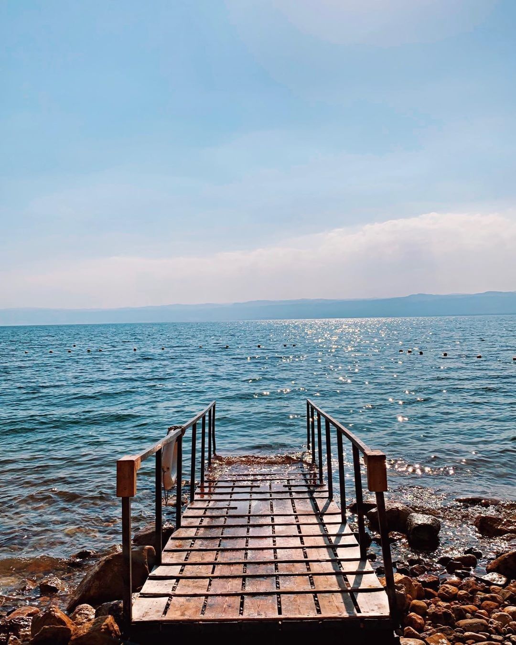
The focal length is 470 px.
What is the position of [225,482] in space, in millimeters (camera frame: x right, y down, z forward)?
(-549, 2727, 8039)

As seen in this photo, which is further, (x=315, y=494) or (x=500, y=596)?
(x=315, y=494)

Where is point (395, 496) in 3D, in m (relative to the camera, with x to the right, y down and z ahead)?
(2.75, 3.48, 9.44)

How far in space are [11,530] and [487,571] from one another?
7.44m

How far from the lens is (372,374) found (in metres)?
31.6

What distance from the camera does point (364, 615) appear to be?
364cm

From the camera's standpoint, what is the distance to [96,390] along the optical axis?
25609mm

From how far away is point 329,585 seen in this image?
163 inches

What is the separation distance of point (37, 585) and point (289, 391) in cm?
1899

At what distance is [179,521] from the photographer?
585cm

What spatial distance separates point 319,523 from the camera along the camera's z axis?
5.69m

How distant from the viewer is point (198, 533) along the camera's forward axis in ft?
17.9

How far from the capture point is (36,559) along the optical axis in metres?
6.97

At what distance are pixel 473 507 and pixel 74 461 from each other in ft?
31.0

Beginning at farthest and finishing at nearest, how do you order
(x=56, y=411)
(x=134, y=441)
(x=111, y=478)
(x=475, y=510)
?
(x=56, y=411) → (x=134, y=441) → (x=111, y=478) → (x=475, y=510)

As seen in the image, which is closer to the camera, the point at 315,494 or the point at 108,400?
the point at 315,494

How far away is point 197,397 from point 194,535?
698 inches

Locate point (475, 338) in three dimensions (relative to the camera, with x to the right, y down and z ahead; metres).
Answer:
(31.87, 2.27, 69.19)

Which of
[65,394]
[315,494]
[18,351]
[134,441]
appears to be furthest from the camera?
[18,351]

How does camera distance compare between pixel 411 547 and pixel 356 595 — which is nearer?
pixel 356 595

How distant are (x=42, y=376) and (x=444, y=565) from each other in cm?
3143

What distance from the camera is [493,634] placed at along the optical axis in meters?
4.62

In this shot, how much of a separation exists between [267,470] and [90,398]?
15495mm
